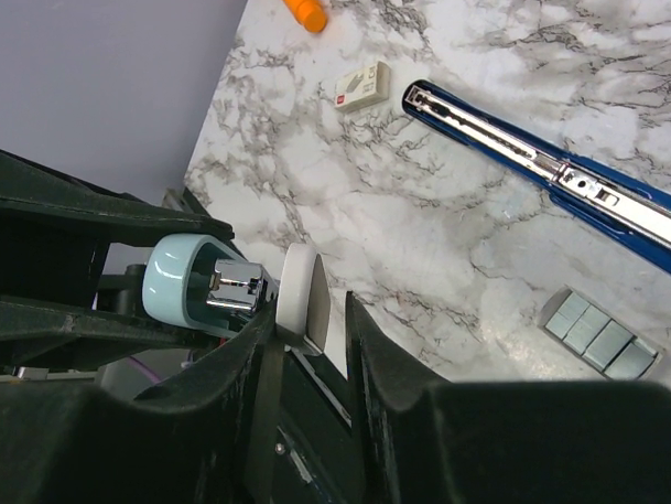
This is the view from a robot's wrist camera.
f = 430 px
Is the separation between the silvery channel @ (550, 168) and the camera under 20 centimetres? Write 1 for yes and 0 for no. 0
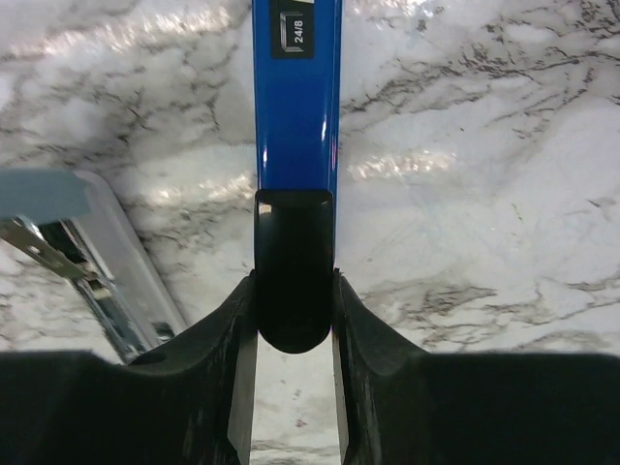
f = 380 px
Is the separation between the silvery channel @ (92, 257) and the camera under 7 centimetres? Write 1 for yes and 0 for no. 0
